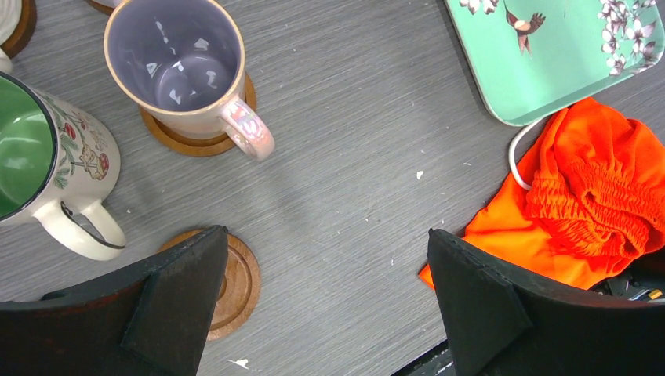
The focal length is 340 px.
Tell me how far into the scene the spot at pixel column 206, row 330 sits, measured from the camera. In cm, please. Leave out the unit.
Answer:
12.5
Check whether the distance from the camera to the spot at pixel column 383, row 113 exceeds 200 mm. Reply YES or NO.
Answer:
YES
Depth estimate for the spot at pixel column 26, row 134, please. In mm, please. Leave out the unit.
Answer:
293
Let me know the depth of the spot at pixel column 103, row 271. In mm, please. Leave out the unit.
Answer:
318
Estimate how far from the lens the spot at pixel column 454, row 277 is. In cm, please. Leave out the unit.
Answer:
11.5
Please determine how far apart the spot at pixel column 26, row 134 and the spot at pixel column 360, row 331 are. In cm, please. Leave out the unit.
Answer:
37.2
